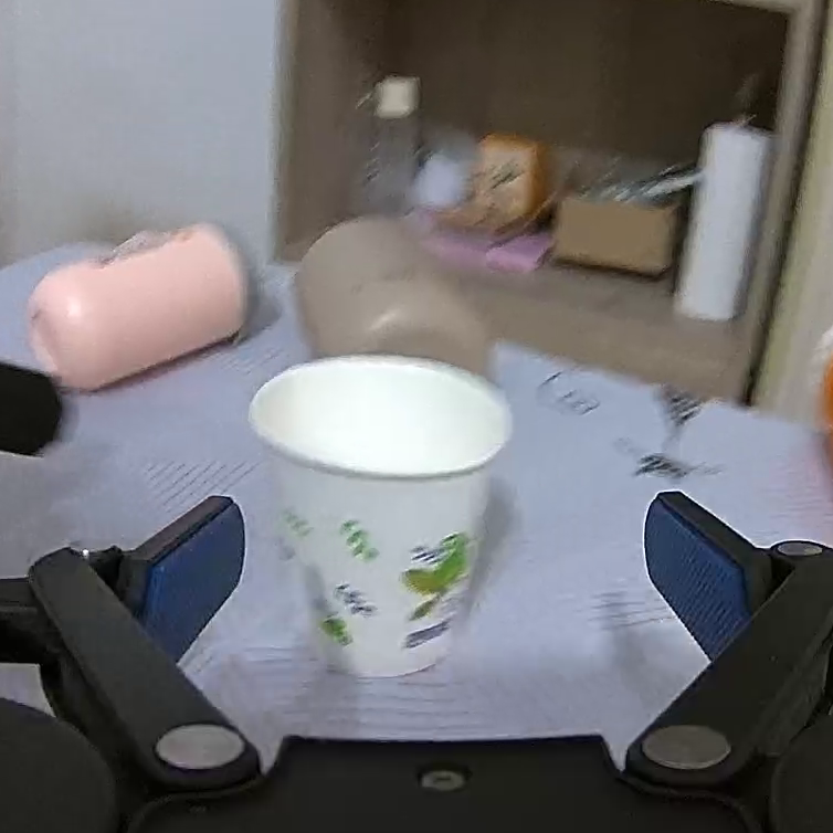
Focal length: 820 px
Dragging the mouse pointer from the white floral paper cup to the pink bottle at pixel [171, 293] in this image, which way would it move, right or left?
left

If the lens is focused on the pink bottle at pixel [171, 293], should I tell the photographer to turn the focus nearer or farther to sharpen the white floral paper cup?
nearer

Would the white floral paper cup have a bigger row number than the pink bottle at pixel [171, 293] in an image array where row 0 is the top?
yes

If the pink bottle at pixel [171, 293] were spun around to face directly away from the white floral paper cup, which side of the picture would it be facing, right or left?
left

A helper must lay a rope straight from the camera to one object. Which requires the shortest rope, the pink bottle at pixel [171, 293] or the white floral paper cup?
the white floral paper cup

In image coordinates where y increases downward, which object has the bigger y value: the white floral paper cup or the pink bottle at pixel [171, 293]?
the white floral paper cup

